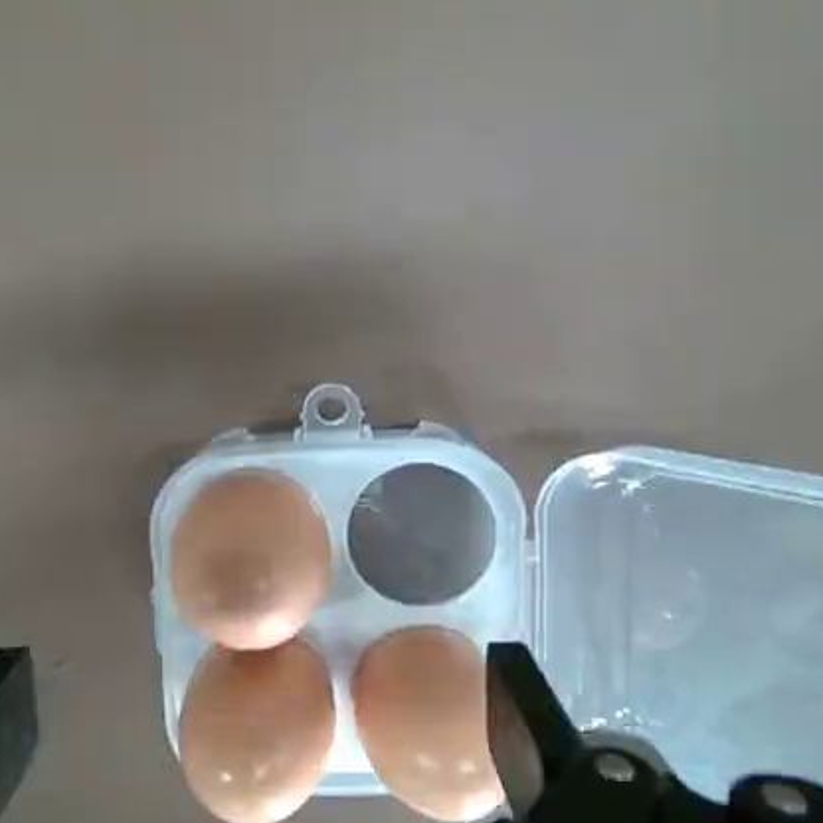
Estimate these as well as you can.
How far left or right of the fingertips is the orange-brown egg at (418, 685)? Answer in centimetres.
=> right: 3.7
Distance the end effector must still advance to draw level with the orange-brown egg at (418, 685)? Answer in centimetres. Digits only.
=> 4.1
